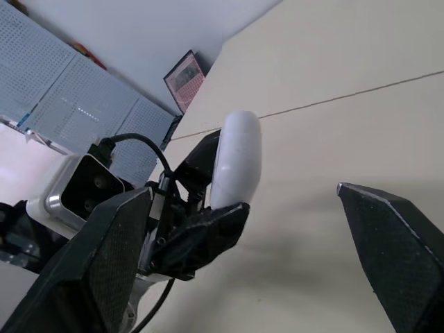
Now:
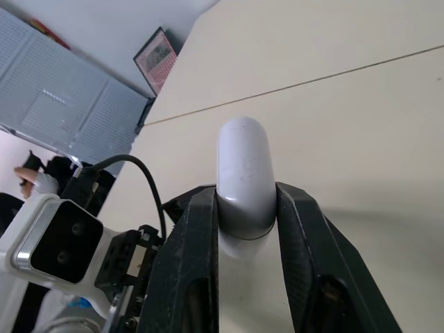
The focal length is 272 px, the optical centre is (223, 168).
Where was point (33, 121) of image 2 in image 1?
[68, 134]
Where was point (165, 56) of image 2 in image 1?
[193, 77]
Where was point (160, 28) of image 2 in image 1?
[190, 50]
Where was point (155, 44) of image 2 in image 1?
[184, 65]
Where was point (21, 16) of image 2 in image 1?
[67, 40]
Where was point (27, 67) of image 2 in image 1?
[67, 85]
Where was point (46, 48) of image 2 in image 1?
[85, 68]
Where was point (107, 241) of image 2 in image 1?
moved
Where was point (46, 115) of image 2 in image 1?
[80, 129]
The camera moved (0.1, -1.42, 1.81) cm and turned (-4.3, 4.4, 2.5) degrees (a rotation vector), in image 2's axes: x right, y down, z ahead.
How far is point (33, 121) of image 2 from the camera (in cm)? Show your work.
Match in image 1: (68, 134)
Lens distortion: small
Corrected for the turn = (68, 134) rotated by (4.3, -4.4, -2.5) degrees = (35, 119)
Shift in x = 35 - 33 = 2 px, too small to triangulate
Depth ≈ 119.1 cm
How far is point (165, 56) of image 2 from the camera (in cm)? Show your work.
Match in image 1: (193, 77)
Lens distortion: small
Corrected for the turn = (193, 77) rotated by (4.3, -4.4, -2.5) degrees = (166, 54)
Shift in y = 54 - 56 = -2 px, too small to triangulate
Depth ≈ 98.3 cm
